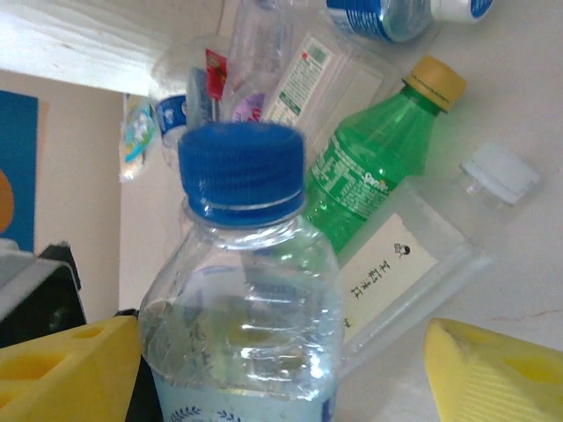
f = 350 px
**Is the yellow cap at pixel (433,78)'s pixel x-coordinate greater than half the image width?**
yes

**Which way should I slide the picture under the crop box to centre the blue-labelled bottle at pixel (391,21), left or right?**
left

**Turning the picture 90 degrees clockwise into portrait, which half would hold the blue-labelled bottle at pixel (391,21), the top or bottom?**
bottom

